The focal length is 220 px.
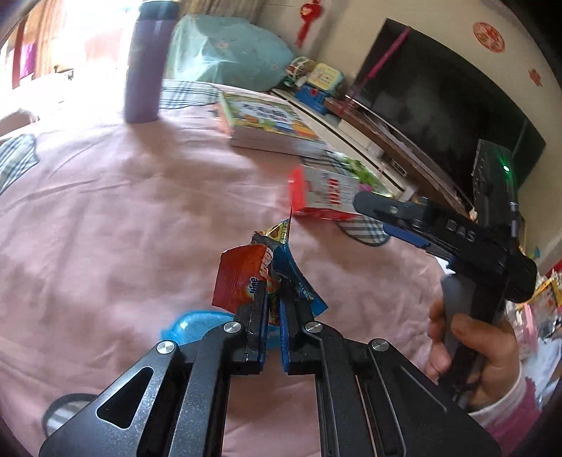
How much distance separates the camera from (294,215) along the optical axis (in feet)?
0.76

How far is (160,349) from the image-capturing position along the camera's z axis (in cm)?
6.3

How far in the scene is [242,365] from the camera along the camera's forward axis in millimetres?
67

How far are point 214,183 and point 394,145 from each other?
1.15 m

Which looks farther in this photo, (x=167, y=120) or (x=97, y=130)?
(x=167, y=120)

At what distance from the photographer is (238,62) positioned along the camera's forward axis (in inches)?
44.80

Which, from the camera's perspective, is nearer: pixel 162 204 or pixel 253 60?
pixel 162 204

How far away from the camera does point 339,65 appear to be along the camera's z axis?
4.116ft

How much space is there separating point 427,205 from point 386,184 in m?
1.11

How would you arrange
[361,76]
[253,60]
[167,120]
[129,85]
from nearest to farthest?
[129,85], [167,120], [361,76], [253,60]

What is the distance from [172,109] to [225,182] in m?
0.21

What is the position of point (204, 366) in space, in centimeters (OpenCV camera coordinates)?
(-2.1, 4.4, 5.8)

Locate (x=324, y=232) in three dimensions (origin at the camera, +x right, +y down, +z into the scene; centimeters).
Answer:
(6.0, 0.1, 23.3)

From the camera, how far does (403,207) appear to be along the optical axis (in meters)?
0.13

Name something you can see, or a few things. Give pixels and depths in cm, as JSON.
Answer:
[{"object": "blue toy", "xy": [190, 325], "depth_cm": 11.6}, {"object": "pink tablecloth", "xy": [105, 211], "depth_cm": 15.1}]

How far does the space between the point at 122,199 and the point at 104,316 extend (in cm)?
10.9

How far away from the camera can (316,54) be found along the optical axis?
4.335ft

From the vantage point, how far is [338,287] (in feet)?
0.62
